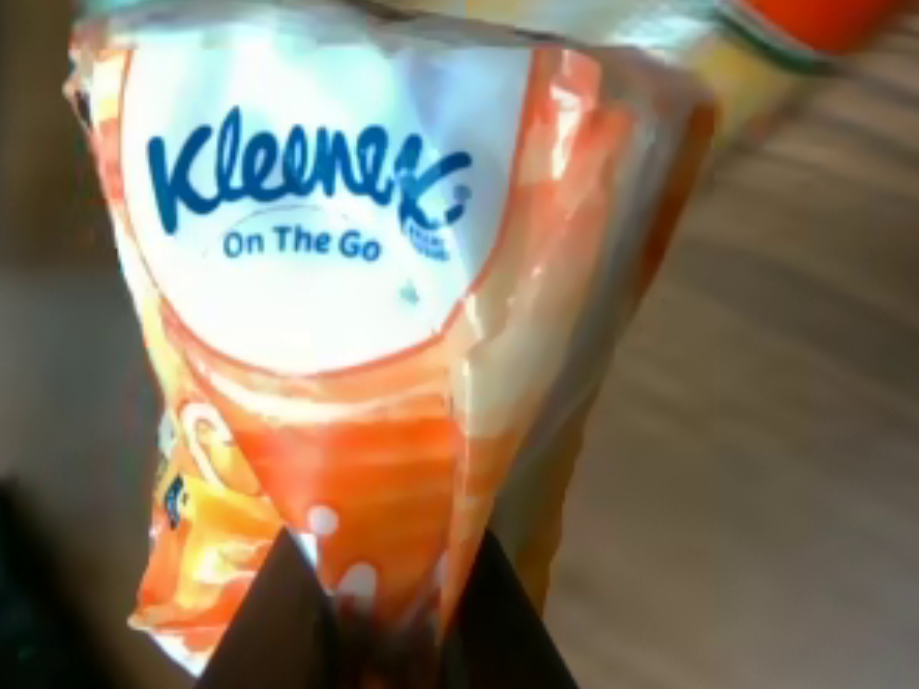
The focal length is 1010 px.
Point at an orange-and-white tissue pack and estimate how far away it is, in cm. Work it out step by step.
Position in the image: (398, 181)
Opposite edges: (380, 17), (445, 625)
Span in pixels = sqrt((445 - 380)^2 + (625 - 17)^2) = 611 px
Actual span ≈ 4.7 cm
Distance from the camera = focal length * actual span / span in pixels = 1010 * 4.7 / 611 = 7.8 cm
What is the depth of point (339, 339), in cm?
7.8
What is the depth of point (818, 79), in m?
0.197
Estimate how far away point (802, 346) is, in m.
0.200
